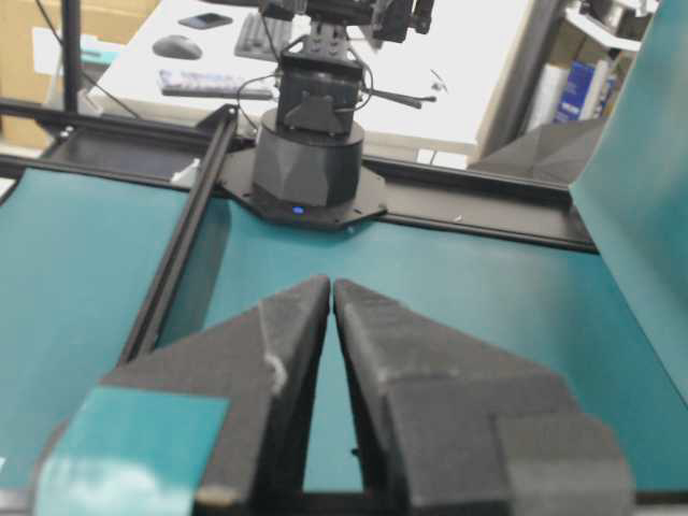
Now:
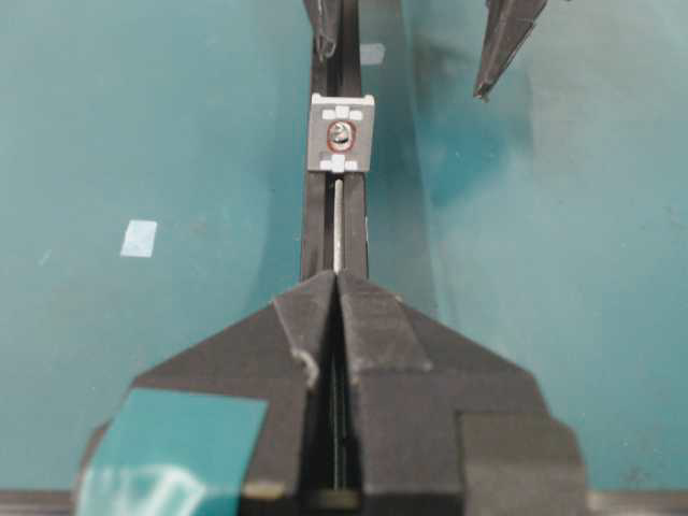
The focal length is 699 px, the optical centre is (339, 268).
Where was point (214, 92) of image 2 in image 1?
[65, 379]
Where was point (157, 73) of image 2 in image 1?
[35, 362]
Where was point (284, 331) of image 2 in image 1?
on the gripper
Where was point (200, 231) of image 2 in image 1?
[27, 466]
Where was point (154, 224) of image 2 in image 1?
[2, 459]
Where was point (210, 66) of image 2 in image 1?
[69, 360]
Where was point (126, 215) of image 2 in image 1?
out of view
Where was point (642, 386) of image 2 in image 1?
out of view
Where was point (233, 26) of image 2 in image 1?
[93, 334]
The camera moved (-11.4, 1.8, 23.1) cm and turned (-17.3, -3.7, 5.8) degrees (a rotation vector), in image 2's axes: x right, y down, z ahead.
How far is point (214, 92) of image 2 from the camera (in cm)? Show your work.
In image 1: (65, 379)
Lens distortion: small
Corrected for the turn = (65, 379) rotated by (17.3, 3.7, -5.8) degrees = (119, 191)
Shift in y = 191 - 92 = 99 px
Pixels from centre = 191 - 268 = -77 px
Depth = (focal length × move down - pixels from centre × move ahead) / shift = (699 × 1.8 - (-77) × 23.1) / 99 = (1258.2 - (-1778.7)) / 99 = 3036.9 / 99 = 30.7 cm
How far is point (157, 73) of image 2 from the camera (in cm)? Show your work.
In image 1: (35, 362)
Lens distortion: small
Corrected for the turn = (35, 362) rotated by (17.3, 3.7, -5.8) degrees = (88, 177)
Shift in y = 177 - 73 = 104 px
Pixels from centre = 177 - 268 = -91 px
Depth = (focal length × move down - pixels from centre × move ahead) / shift = (699 × 1.8 - (-91) × 23.1) / 104 = (1258.2 - (-2102.1)) / 104 = 3360.3 / 104 = 32.3 cm
